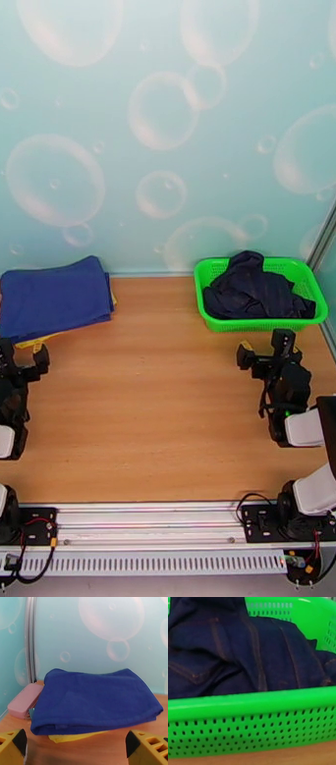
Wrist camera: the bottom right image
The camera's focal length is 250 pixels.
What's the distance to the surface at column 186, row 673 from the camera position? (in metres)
0.275 metres
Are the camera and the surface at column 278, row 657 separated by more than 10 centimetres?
Yes
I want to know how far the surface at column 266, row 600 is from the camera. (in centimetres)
38.5 centimetres
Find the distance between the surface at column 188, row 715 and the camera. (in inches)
6.3 inches
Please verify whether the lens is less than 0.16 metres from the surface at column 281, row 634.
No
